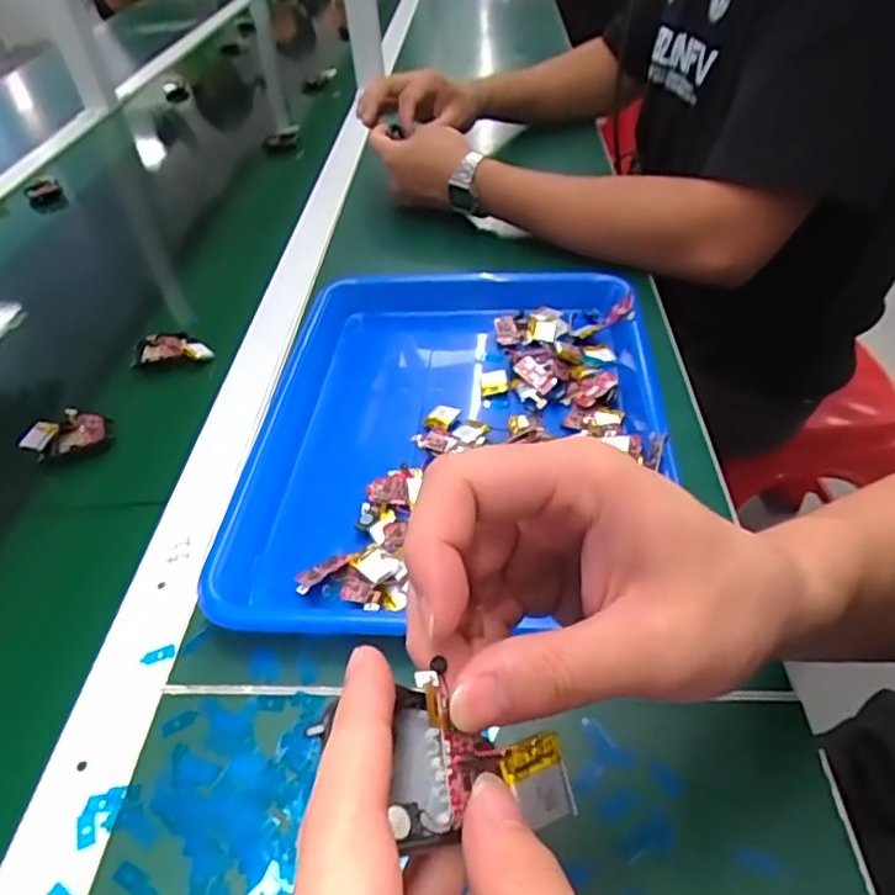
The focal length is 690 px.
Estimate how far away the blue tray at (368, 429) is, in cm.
45.5
